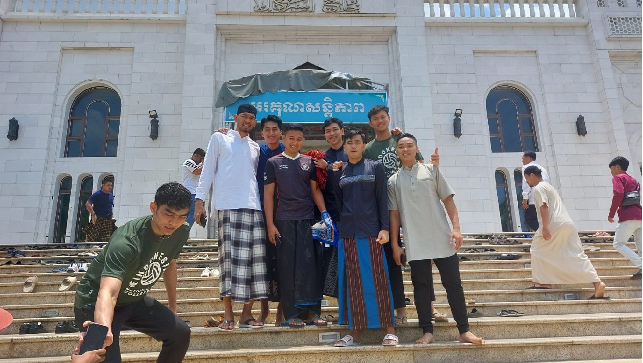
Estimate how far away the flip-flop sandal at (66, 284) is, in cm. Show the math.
Edges: (59, 291), (75, 276)
Real size ≈ 24.8 cm
Size in the image = √((75 − 59)² + (291 − 276)²) = 22 px
Focal length ≈ 410 px
Depth = focal length × real size / size in the image = 410 × 24.8 / 22 = 462.2 cm
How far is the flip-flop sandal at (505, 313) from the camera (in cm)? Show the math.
Edges: (495, 313), (518, 313)
Real size ≈ 22.5 cm
Size in the image = 518 − 495 = 23 px
Depth = focal length × real size / size in the image = 410 × 22.5 / 23 = 401.1 cm
